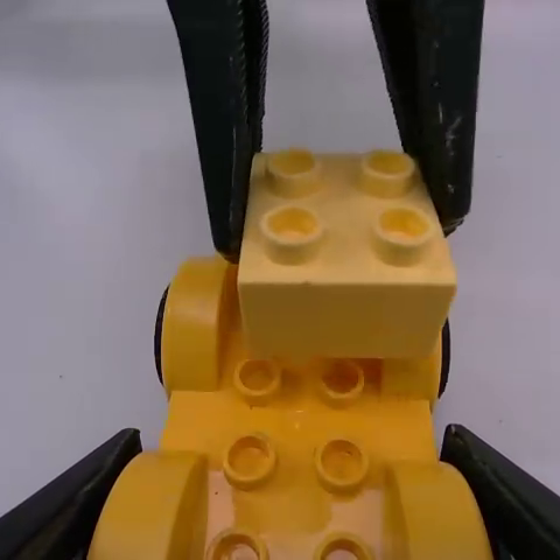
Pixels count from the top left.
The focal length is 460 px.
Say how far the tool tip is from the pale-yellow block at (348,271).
4.5 centimetres

